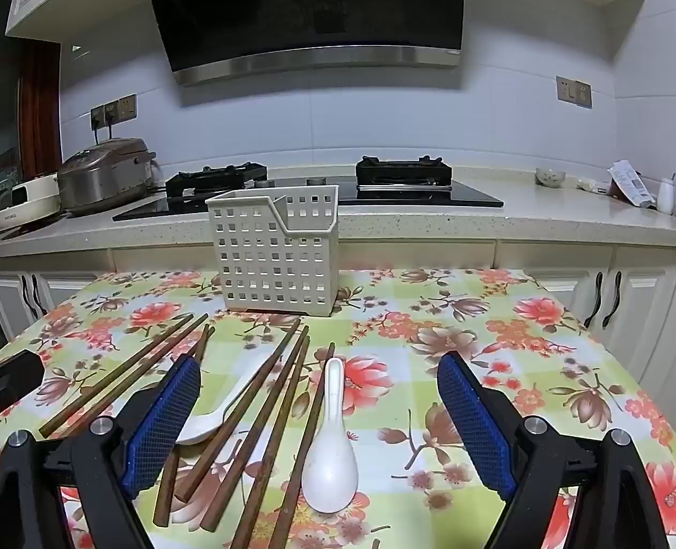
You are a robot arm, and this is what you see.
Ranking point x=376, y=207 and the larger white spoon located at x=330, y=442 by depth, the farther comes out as point x=376, y=207.
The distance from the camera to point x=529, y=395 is 245 mm.
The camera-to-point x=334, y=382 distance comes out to 272 mm.
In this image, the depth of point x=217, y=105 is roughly 978 mm.
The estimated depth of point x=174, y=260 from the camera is 554 mm.
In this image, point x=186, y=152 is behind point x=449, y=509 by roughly 886 mm.
